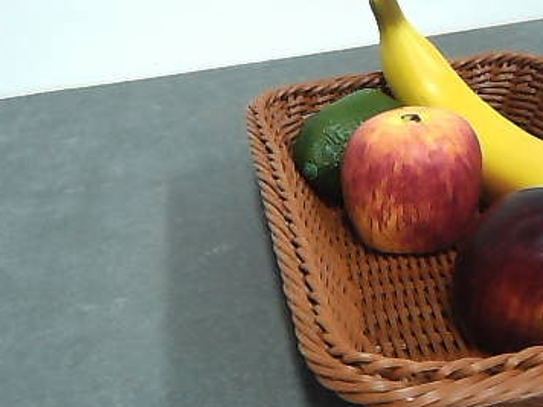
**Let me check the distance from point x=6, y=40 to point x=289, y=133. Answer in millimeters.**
386 mm.

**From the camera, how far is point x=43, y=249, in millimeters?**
427 mm.

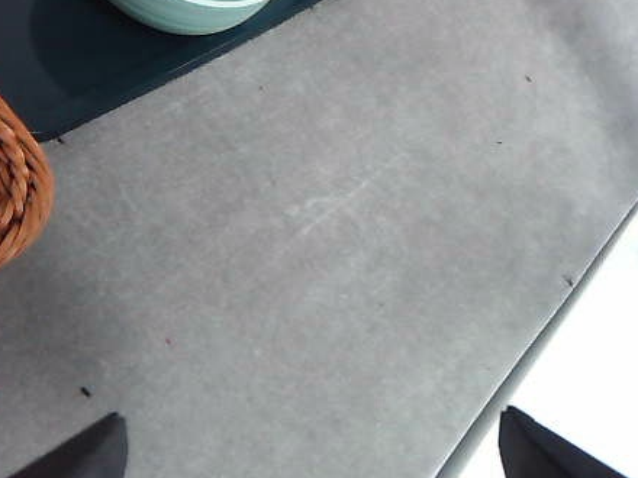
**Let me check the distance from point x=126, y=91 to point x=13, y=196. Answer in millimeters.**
120 mm.

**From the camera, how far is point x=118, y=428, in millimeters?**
117 mm.

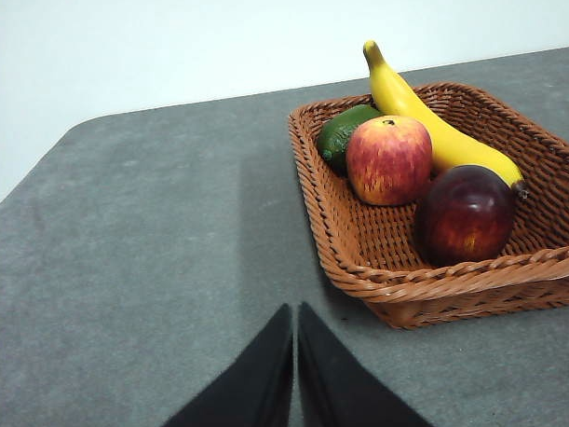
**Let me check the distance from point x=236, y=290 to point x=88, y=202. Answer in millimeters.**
233 mm.

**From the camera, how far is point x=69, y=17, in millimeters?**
628 mm.

